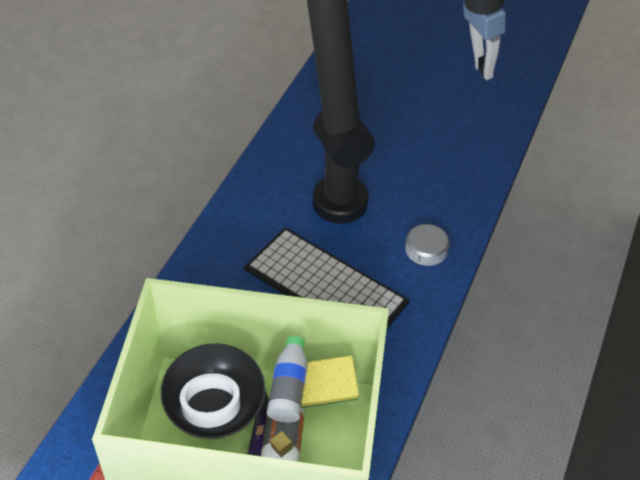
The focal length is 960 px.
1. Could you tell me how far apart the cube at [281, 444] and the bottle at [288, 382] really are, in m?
0.09 metres
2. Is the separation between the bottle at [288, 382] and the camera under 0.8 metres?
no
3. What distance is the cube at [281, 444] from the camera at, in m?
1.44 metres
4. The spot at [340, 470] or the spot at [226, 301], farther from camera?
the spot at [226, 301]
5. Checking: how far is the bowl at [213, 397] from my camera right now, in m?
1.53 metres
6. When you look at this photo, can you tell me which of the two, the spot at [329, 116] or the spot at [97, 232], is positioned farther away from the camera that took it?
the spot at [97, 232]
